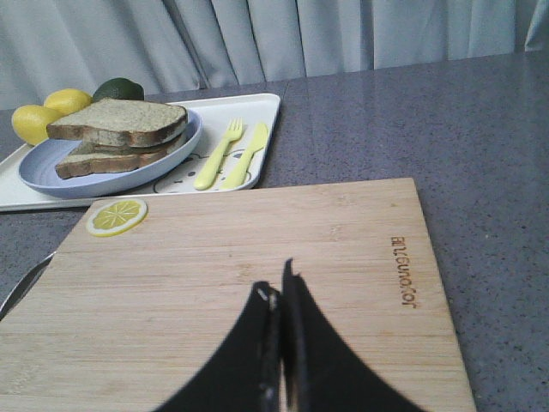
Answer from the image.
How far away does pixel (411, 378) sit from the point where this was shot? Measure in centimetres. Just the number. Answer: 23.8
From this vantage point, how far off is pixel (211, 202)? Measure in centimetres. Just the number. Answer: 41.6
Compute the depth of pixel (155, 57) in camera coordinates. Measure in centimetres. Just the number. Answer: 74.7
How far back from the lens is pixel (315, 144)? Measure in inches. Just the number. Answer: 20.4
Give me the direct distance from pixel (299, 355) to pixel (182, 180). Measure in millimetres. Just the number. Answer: 430
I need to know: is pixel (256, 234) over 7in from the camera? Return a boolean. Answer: true
